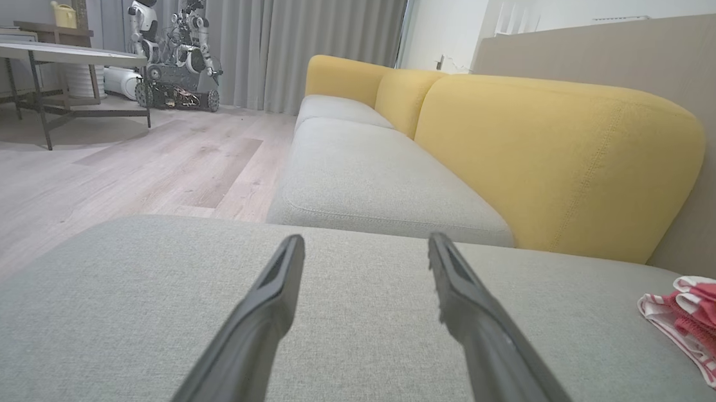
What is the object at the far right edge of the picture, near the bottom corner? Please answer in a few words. A folded red and white cloth
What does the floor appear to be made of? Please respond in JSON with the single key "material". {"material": "wood"}
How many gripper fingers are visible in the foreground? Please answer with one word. Two
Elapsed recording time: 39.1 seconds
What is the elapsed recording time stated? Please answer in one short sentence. The elapsed recording time is 39.1 seconds.
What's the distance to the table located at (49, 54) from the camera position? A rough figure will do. 142 cm.
